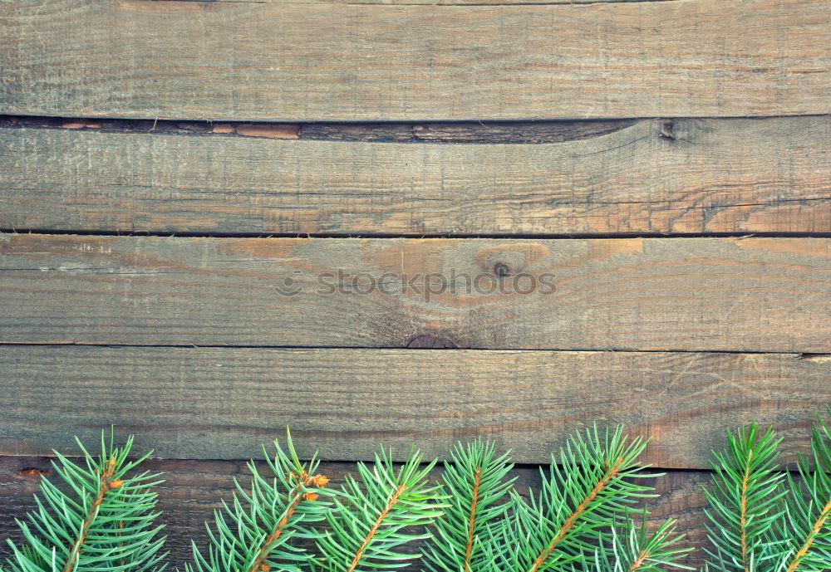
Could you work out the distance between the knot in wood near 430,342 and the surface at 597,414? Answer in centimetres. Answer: About 15 centimeters.
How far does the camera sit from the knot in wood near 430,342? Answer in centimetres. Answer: About 58 centimeters.
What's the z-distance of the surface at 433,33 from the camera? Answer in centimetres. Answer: About 58 centimeters.
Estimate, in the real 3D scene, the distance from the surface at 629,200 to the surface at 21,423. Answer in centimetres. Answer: About 52 centimeters.
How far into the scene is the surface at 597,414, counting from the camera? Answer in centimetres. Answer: About 58 centimeters.
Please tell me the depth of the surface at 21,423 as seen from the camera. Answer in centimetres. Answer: About 57 centimeters.
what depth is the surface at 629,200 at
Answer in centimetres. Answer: About 58 centimeters.
